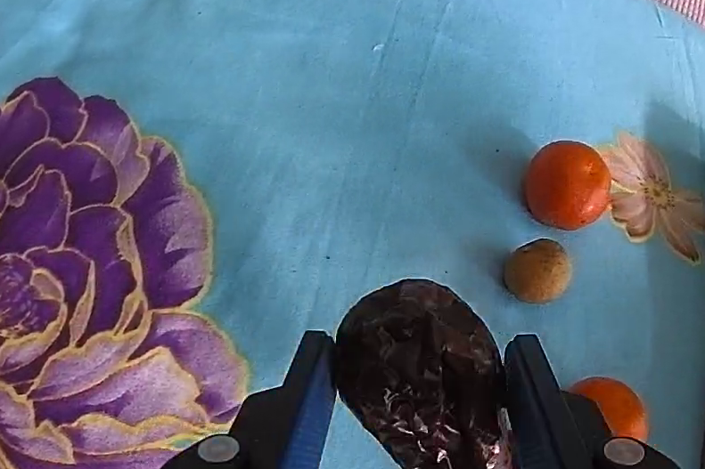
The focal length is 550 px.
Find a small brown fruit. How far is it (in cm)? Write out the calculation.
Pixel: (536, 270)
Edges: (506, 288), (569, 257)
Apparent size = √((569 - 506)² + (288 - 257)²) = 70 px
True size ≈ 2.7 cm
Distance = focal length × true size / apparent size = 550 × 2.7 / 70 = 21.2 cm
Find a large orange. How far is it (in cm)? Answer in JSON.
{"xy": [569, 183], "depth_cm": 22.1}
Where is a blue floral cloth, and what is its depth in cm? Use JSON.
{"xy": [315, 109], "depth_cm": 22.1}
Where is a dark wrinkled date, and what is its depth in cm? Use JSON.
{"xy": [426, 403], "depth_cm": 10.4}
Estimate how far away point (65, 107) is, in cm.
17.6
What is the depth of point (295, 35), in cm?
23.7
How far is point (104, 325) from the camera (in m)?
0.15
